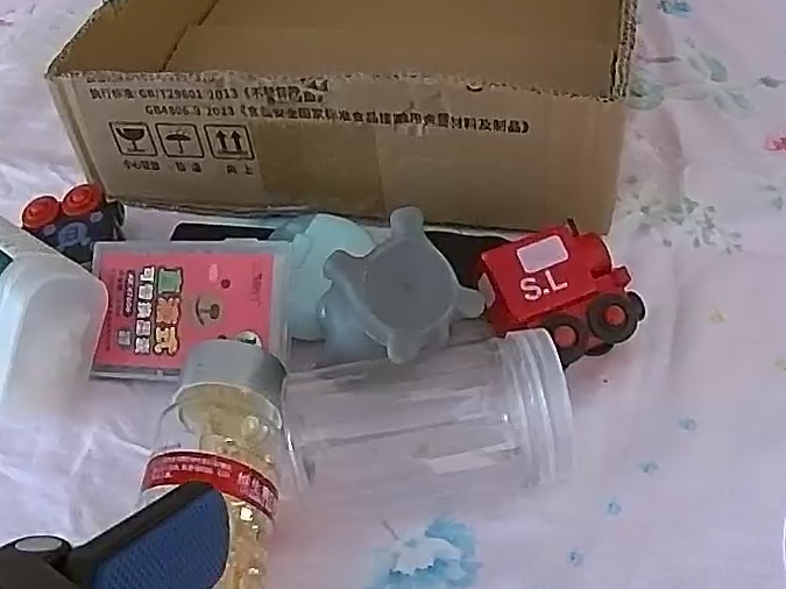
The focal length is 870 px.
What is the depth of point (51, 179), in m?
0.398
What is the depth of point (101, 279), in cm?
32.2
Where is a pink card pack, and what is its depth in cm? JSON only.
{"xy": [174, 297], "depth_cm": 31.8}
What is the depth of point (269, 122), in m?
0.339
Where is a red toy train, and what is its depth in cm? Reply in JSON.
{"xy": [554, 281], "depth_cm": 31.5}
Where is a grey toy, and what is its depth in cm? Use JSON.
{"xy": [394, 297], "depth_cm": 27.2}
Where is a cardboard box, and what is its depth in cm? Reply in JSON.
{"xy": [361, 40], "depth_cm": 45.4}
